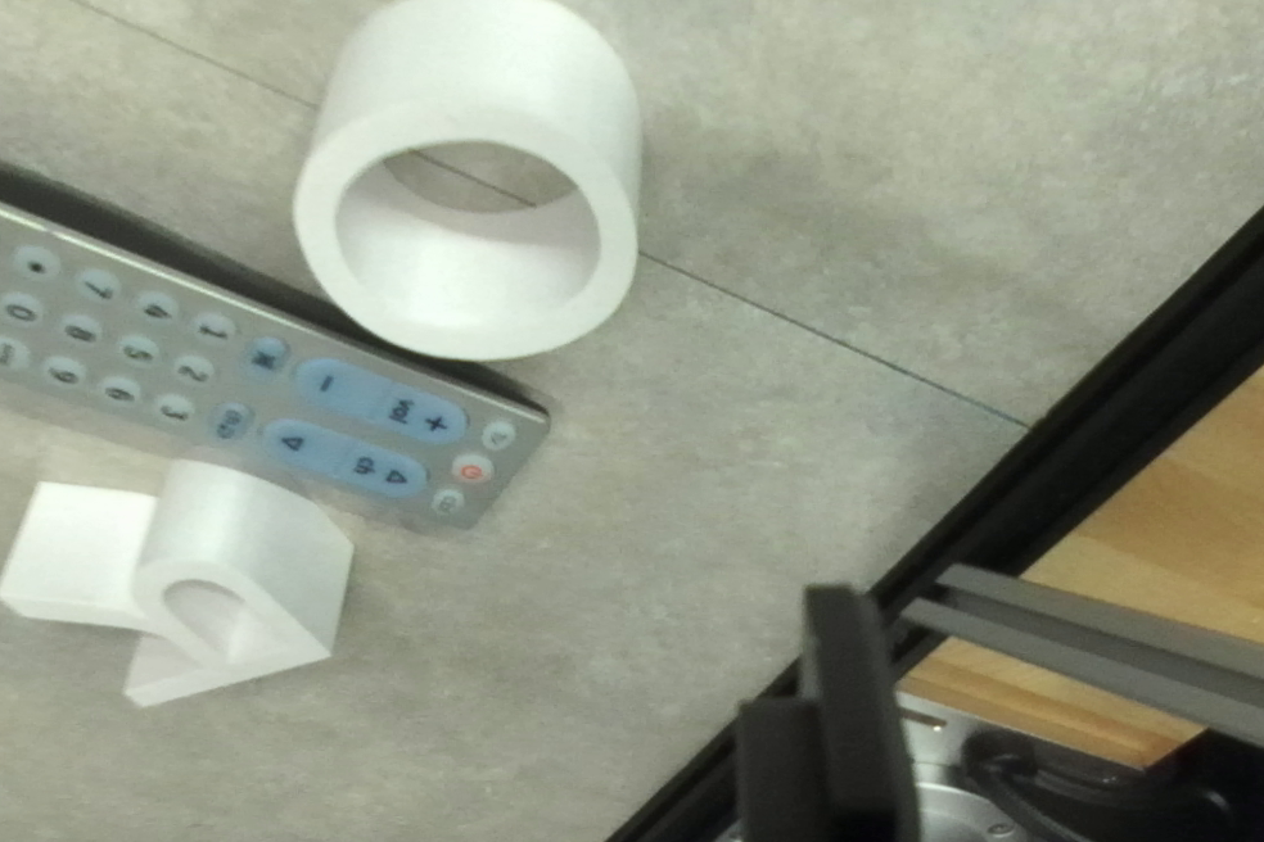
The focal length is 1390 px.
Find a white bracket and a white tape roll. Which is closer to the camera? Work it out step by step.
White bracket: at (212, 561), depth ≈ 34.5 cm
White tape roll: at (469, 66), depth ≈ 25.3 cm
Compare the depths: 25.3 < 34.5
Answer: white tape roll
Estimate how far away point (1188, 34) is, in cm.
28.3
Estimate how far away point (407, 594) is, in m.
0.421
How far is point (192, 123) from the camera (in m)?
0.294
